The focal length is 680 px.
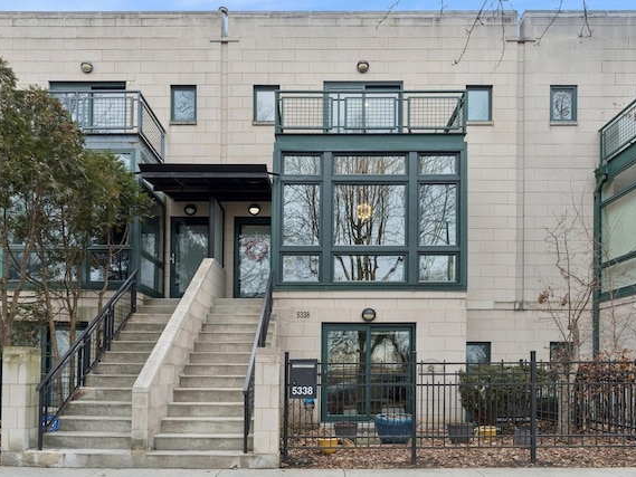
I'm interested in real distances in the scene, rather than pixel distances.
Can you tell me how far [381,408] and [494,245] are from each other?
5.14 meters

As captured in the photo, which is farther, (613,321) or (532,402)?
(613,321)

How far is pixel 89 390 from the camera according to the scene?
35.6 ft

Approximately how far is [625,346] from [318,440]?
304 inches

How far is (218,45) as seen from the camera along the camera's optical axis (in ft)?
54.1

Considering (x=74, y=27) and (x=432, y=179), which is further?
(x=74, y=27)

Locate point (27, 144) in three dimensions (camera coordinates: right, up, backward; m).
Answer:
(-4.50, 1.45, -10.45)

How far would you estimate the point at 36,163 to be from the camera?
10161 mm

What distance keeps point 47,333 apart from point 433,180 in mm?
8622

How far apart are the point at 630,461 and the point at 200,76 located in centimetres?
1228

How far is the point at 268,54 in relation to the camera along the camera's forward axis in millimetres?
16421

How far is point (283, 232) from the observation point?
45.8 feet

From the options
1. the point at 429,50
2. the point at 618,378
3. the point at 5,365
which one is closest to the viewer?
the point at 5,365

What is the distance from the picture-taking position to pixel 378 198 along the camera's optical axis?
549 inches

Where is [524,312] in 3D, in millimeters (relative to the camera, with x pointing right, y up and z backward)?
(4811, -1716, -15723)

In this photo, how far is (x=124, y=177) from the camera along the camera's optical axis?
12731 millimetres

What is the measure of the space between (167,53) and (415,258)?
8.00 m

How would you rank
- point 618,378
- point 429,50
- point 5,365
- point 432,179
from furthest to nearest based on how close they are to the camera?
point 429,50
point 432,179
point 618,378
point 5,365

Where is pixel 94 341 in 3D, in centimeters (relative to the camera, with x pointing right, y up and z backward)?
(-411, -189, -1242)

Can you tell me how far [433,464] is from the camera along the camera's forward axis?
9.68m

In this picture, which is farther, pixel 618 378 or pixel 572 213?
pixel 572 213

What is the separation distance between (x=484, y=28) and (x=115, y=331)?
1098cm

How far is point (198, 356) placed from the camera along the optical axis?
11772 mm
